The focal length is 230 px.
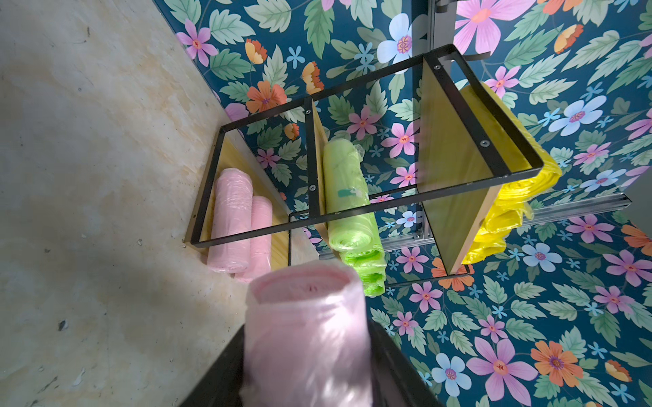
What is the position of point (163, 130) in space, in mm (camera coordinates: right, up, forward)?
(-191, 88, 288)

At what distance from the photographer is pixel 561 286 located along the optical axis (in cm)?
64.5

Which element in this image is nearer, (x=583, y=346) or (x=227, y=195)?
(x=227, y=195)

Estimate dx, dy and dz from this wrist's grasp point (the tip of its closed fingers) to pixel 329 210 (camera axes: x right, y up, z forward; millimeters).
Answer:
(16, 45, 173)

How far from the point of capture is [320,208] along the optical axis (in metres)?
0.247

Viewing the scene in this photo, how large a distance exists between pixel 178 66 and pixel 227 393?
0.406 m

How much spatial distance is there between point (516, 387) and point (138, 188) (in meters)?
0.886

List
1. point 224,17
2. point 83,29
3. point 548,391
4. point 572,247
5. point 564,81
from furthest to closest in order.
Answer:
1. point 572,247
2. point 548,391
3. point 564,81
4. point 224,17
5. point 83,29

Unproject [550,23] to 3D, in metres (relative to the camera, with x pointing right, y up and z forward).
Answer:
(0.382, 0.276, 0.369)

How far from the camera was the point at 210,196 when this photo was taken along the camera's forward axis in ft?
1.061

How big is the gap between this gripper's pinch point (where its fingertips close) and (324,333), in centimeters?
2.9

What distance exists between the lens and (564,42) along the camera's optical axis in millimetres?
387

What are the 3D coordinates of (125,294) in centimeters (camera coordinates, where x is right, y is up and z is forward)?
(-17.4, -7.7, 20.9)

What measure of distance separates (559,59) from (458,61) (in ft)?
0.960

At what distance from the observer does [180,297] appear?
0.863 feet

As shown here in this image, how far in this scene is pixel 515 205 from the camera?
24.0cm

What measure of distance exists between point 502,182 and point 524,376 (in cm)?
67.1

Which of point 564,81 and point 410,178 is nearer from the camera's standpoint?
point 564,81

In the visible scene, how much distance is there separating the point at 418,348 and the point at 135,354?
2.358 feet

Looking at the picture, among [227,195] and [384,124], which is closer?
[227,195]

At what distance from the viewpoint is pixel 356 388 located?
0.072m

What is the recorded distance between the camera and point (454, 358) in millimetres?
638

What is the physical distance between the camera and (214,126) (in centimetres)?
39.3

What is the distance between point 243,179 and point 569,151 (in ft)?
2.534

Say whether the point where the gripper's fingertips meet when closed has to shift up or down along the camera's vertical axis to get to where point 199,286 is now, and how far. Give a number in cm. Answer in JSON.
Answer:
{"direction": "down", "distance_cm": 4.8}

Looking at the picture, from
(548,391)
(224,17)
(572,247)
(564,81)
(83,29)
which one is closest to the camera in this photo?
(83,29)

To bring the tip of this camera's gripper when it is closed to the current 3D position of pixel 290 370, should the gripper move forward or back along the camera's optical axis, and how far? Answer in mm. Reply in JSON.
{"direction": "back", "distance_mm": 28}
